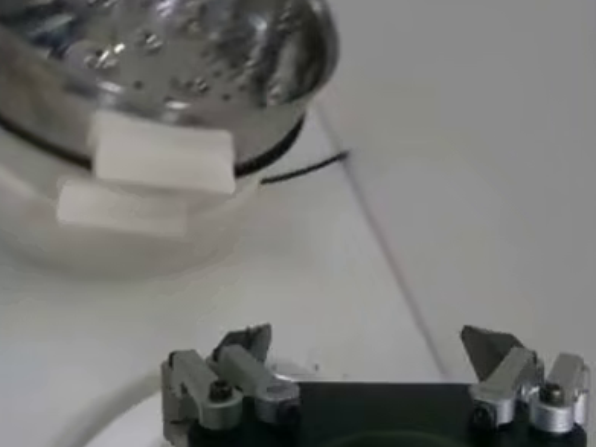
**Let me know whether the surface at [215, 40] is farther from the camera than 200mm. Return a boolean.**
True

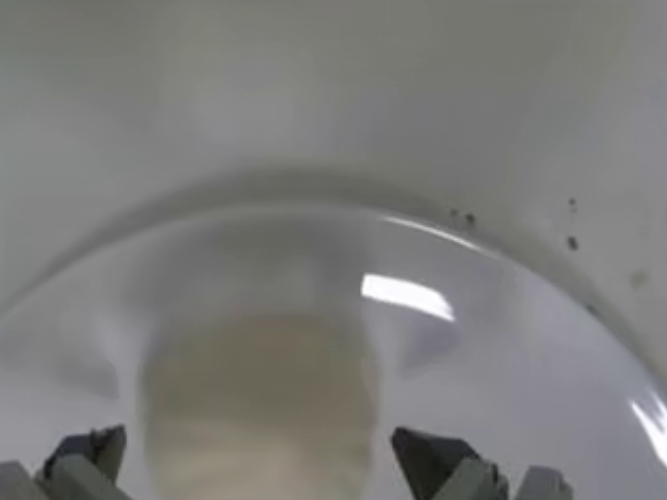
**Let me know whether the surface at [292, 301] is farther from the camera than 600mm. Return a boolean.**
False

